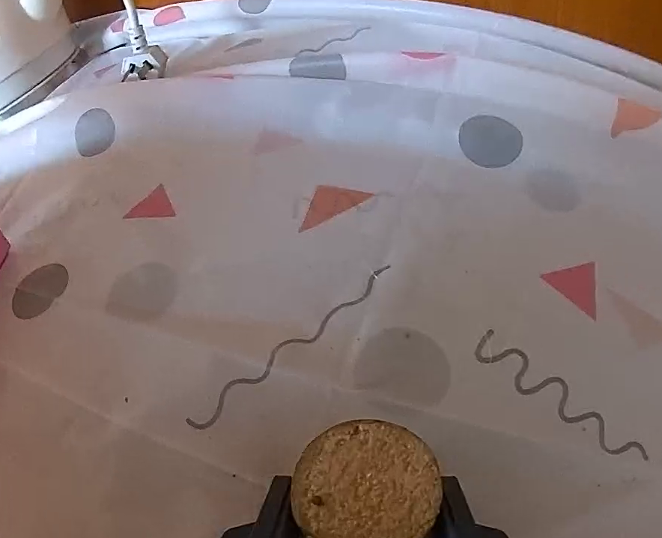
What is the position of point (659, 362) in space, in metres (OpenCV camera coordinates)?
(0.115, 0.027, 0.130)

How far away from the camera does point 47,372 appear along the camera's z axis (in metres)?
0.145

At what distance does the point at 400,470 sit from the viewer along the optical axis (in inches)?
3.64

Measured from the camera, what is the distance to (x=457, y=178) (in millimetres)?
194

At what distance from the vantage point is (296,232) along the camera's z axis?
179 mm

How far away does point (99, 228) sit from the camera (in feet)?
0.635

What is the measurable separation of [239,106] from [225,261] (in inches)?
3.92

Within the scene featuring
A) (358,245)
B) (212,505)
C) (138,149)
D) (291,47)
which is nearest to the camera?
(212,505)

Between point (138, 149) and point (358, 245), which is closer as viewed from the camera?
point (358, 245)

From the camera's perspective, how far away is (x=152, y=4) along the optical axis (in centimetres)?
37.4

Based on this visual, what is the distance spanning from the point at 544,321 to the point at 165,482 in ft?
0.433

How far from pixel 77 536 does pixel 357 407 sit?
96 mm

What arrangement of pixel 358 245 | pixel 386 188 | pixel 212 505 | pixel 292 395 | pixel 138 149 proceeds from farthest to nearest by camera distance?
pixel 138 149 > pixel 386 188 > pixel 358 245 > pixel 292 395 > pixel 212 505

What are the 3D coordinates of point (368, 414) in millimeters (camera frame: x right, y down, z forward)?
(11, 42, 128)

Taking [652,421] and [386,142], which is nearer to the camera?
[652,421]

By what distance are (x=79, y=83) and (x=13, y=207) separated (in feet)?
0.576

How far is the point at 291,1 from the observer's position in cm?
31.2

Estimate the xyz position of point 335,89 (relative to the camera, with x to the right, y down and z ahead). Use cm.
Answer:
(0.1, -9.1, 22.1)

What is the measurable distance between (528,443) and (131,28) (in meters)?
0.332

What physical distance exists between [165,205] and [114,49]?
0.990ft

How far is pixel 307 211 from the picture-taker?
18.7 centimetres

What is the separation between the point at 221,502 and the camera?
0.370 ft

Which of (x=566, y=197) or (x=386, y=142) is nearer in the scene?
(x=566, y=197)
